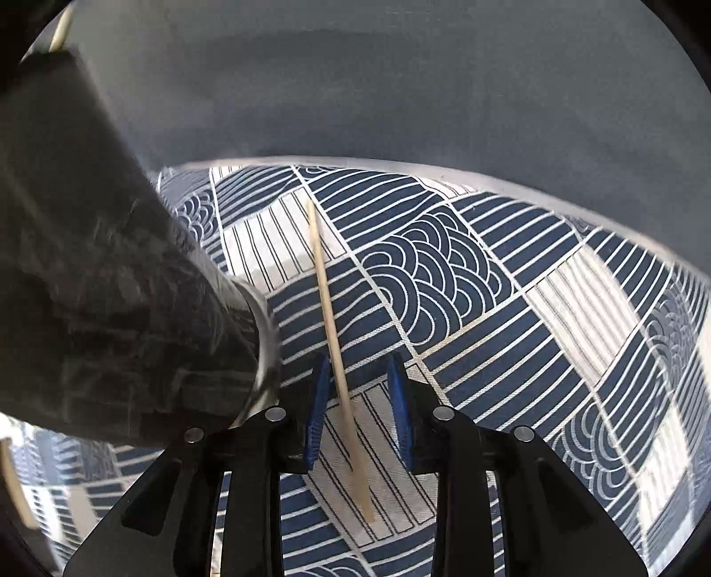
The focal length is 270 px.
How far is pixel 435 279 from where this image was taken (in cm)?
14.0

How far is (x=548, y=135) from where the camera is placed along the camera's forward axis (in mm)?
114

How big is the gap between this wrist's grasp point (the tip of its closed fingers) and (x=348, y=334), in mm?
18

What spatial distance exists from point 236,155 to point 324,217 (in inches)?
5.44

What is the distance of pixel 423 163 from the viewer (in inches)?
7.01

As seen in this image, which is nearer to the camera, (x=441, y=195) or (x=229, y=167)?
(x=441, y=195)

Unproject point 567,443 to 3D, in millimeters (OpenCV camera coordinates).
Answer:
(106, 74, 89)

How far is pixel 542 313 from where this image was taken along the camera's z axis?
0.402 feet

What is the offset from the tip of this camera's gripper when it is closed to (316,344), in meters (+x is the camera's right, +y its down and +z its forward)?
(-0.020, -0.012, 0.003)

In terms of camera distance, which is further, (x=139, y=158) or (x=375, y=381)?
(x=139, y=158)

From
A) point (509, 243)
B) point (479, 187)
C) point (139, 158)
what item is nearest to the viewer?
point (509, 243)

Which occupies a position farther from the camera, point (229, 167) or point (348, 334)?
point (229, 167)

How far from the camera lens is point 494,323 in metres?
0.125

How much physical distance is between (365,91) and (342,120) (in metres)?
0.030

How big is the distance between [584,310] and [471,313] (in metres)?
0.076

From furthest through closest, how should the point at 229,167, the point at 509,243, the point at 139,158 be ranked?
the point at 139,158 > the point at 229,167 > the point at 509,243

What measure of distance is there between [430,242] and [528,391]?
9.7 centimetres

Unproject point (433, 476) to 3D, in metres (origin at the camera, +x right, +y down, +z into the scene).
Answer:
(0.034, 0.079, 0.097)

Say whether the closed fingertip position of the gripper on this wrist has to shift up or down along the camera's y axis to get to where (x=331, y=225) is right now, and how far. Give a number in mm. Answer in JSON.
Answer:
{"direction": "up", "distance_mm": 80}

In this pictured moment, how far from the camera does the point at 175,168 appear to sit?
24.5 centimetres

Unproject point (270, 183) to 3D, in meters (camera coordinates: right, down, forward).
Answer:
(-0.066, -0.089, 0.195)

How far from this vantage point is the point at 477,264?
14.0cm

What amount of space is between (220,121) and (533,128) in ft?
0.799

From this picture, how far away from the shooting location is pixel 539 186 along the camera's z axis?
0.152 m

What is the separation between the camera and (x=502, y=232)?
5.81 inches

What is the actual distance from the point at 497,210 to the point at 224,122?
0.231m

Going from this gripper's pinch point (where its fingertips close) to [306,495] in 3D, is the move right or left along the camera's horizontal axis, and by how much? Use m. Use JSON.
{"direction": "left", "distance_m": 0.023}
